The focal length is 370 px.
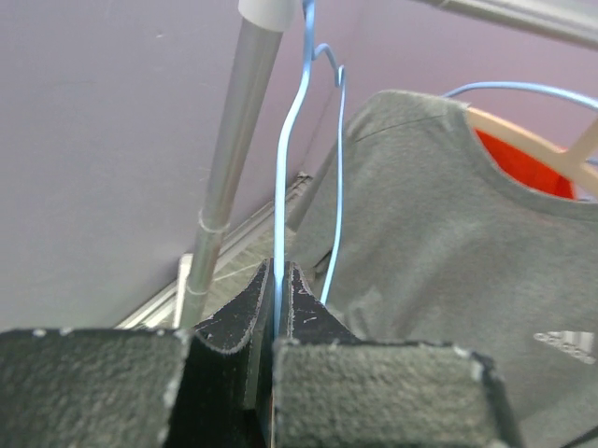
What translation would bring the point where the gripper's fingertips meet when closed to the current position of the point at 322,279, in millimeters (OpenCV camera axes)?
(46, 68, 443)

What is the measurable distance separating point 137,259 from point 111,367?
0.54 m

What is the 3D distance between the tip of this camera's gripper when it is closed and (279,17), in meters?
0.11

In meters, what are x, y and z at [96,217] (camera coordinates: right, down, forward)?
(-0.221, -0.009, 0.398)

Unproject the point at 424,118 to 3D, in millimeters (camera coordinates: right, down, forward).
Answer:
(134, -115, 385)

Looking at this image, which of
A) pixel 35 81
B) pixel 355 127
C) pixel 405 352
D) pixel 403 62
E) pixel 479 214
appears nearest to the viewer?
pixel 405 352

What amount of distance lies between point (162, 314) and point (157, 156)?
0.30 m

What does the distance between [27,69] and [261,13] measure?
0.19 m

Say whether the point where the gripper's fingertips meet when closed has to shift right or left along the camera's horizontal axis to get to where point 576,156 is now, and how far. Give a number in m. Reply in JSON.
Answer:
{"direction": "right", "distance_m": 0.240}

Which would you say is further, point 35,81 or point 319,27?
point 319,27

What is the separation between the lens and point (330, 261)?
56.5 cm

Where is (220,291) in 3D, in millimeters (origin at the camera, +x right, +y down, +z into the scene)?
(-137, 115, 644)

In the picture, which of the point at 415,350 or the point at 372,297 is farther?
the point at 372,297

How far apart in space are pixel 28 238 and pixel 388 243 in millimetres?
399

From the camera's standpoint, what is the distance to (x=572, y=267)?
1.092 feet

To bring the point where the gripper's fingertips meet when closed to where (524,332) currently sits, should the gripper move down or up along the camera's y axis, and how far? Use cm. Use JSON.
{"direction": "down", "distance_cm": 9.3}

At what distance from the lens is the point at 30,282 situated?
0.38 metres

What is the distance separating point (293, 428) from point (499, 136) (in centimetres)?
37.8

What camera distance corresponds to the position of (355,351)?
0.03 meters

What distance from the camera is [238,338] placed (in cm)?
7.3

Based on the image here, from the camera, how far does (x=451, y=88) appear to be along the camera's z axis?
0.61 meters

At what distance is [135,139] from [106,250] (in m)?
0.16

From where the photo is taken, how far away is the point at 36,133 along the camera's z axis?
0.28 meters

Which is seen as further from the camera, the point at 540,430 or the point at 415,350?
the point at 540,430

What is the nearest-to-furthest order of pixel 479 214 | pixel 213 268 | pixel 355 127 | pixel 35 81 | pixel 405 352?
pixel 405 352
pixel 35 81
pixel 213 268
pixel 479 214
pixel 355 127

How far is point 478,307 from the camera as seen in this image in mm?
417

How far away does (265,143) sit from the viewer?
24.76 inches
